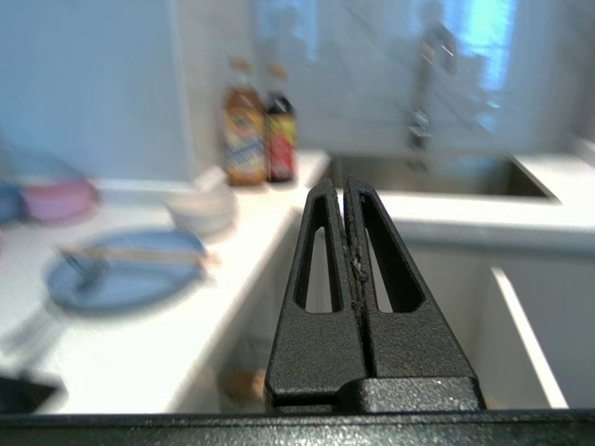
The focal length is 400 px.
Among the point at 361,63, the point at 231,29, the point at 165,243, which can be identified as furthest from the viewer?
the point at 361,63

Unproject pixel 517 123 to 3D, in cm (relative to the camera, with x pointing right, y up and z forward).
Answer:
(62.1, 28.3, 113.8)

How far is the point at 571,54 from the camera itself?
1038mm

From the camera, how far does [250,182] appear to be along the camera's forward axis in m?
0.83

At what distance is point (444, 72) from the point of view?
3.693 ft

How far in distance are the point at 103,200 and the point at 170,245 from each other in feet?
0.91

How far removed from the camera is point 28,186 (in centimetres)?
72.5

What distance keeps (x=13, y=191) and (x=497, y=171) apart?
1.10 m

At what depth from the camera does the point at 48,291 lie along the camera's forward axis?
484 mm

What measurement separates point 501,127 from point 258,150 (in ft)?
2.49

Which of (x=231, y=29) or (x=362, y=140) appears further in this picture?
(x=362, y=140)

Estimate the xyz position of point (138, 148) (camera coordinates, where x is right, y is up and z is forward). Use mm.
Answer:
(-287, 134, 720)

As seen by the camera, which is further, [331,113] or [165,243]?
[331,113]

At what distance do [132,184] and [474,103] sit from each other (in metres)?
0.94

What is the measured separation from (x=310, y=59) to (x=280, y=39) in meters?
0.10

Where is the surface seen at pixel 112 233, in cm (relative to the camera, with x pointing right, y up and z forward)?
(-29.8, -1.7, 64.1)

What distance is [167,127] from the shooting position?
69.3cm

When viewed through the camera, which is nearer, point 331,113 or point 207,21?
point 207,21

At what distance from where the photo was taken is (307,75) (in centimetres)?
121.2

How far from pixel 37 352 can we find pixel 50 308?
0.08 metres

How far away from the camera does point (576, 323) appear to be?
749 millimetres

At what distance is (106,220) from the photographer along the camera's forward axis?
2.266 feet

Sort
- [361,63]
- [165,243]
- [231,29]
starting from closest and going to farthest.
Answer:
[165,243], [231,29], [361,63]
